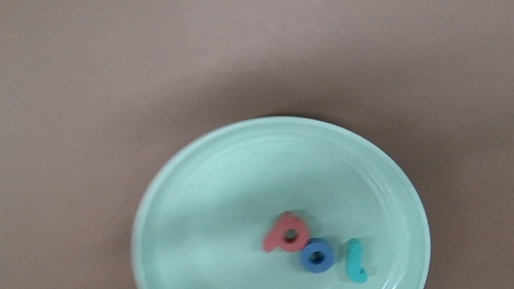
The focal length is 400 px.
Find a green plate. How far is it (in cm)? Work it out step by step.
Pixel: (212, 243)
Edge pixels: (131, 249), (430, 249)
Apparent size = 430 − 131 = 299 px
Actual size ≈ 19.7 cm
Distance from the camera = focal length × actual size / apparent size = 400 × 19.7 / 299 = 26.4 cm
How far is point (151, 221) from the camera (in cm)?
26.6
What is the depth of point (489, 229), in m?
0.282
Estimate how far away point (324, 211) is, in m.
0.276
